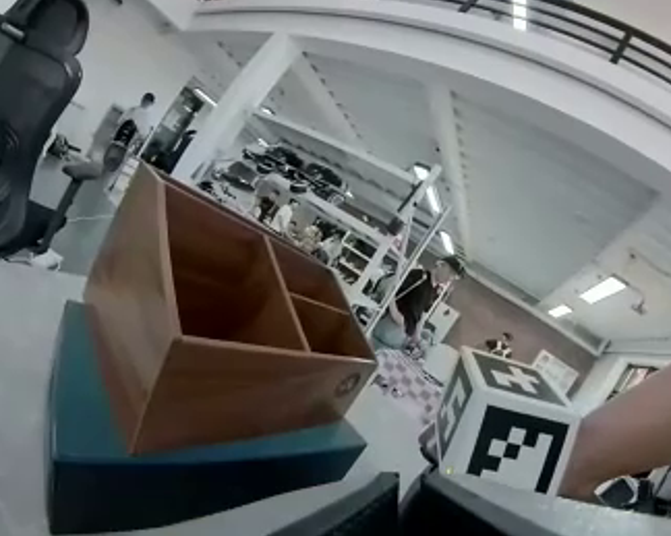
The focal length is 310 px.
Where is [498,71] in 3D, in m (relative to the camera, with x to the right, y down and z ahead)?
(0.993, -1.357, 1.762)

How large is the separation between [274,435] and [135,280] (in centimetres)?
13.7

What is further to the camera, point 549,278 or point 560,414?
point 549,278

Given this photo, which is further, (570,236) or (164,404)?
(570,236)

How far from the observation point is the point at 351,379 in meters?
0.250

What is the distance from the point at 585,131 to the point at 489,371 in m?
2.141

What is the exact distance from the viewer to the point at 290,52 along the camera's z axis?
2.956 m

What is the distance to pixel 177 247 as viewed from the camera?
218 millimetres

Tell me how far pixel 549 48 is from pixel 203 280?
243.3 centimetres

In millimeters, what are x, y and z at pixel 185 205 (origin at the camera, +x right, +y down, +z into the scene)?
(-101, -43, 210)

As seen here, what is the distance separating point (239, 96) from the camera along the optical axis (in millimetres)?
2839

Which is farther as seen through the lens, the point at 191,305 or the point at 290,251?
the point at 290,251

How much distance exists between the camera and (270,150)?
8.689ft

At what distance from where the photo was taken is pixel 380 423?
0.468 meters

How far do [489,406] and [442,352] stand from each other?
2509 mm

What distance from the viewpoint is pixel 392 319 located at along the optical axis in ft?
8.965

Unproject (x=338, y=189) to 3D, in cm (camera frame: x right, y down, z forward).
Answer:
(1.5, -59.6, 239.2)

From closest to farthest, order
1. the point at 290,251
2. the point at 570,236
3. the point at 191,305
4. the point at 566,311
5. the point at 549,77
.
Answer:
the point at 191,305 < the point at 290,251 < the point at 549,77 < the point at 570,236 < the point at 566,311

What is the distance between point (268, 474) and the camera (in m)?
0.193

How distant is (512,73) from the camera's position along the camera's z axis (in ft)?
5.614

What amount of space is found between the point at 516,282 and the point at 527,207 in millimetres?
1897

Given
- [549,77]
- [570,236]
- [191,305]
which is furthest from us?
[570,236]

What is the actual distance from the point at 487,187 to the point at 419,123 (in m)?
1.117
